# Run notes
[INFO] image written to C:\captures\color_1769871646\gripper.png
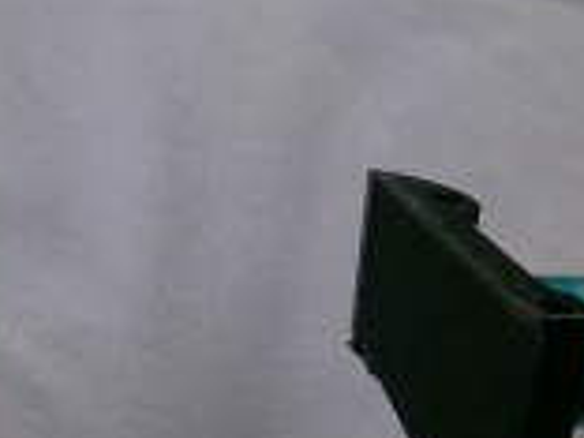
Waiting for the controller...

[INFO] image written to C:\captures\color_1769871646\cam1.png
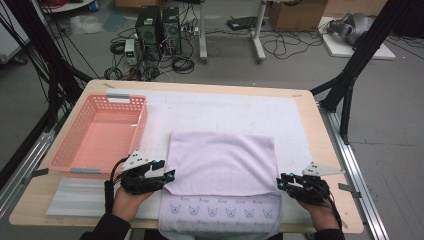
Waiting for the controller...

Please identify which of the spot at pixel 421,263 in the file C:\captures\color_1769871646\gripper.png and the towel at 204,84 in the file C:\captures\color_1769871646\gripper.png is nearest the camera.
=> The spot at pixel 421,263 in the file C:\captures\color_1769871646\gripper.png
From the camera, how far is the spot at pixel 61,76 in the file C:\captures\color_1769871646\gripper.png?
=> 20 cm
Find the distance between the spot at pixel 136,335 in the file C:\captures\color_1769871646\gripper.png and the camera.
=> 16 cm
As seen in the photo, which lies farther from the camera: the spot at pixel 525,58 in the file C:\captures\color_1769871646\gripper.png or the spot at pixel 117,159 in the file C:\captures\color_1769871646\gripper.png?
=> The spot at pixel 525,58 in the file C:\captures\color_1769871646\gripper.png
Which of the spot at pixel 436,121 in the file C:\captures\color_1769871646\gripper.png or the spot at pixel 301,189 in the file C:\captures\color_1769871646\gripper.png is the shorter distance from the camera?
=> The spot at pixel 301,189 in the file C:\captures\color_1769871646\gripper.png
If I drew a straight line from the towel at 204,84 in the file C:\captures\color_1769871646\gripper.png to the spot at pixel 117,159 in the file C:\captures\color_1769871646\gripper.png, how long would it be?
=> 4 cm
